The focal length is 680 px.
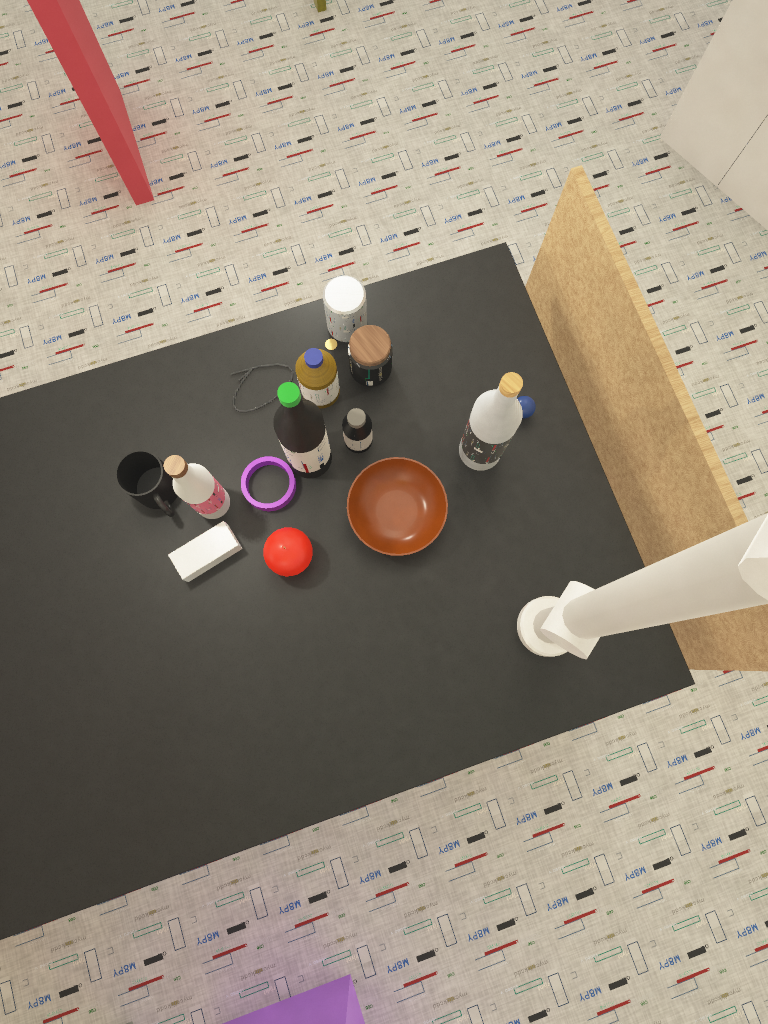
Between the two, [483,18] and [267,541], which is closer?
[267,541]

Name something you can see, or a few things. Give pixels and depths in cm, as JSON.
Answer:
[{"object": "bowl", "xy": [397, 506], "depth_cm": 119.0}]

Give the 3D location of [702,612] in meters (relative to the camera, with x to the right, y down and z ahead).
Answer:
(0.257, 0.081, 0.551)

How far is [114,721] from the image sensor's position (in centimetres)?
111.4

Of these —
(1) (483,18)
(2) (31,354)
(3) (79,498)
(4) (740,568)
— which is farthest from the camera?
(1) (483,18)

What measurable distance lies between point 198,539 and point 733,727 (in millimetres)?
1651

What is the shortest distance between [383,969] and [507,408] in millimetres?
1618

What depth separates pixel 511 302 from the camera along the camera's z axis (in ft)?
4.201

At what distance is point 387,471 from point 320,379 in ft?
0.639

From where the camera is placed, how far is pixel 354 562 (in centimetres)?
117.3

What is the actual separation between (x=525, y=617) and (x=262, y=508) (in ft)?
1.572

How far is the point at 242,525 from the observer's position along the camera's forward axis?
1185 mm

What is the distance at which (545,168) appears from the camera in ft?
7.728

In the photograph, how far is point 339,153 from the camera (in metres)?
2.363

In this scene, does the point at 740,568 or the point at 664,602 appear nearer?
the point at 740,568

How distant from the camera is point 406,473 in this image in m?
1.189

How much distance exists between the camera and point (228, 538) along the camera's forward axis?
1.142 metres

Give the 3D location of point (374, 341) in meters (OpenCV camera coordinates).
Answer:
(-0.016, -0.289, 1.154)
